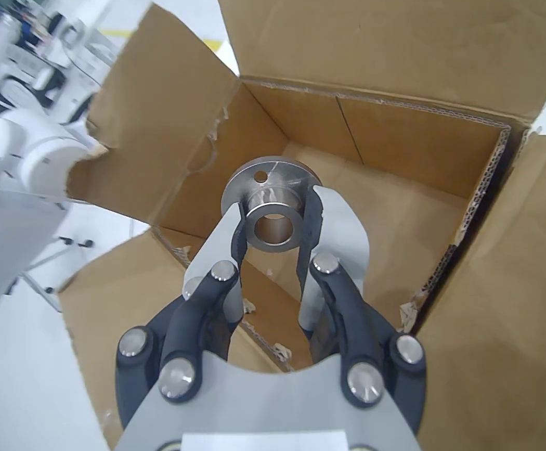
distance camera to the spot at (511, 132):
0.156 meters
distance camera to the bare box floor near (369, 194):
0.352 meters
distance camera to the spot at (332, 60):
0.211 meters
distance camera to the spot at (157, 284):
0.262 meters
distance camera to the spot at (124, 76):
0.247 meters
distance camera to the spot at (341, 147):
0.346 meters
